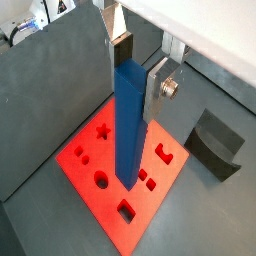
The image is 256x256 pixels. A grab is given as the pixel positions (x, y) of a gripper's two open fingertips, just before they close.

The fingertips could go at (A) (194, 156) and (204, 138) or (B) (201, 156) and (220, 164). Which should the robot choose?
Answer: A

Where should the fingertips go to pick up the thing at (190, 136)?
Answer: [[211, 173], [219, 153]]

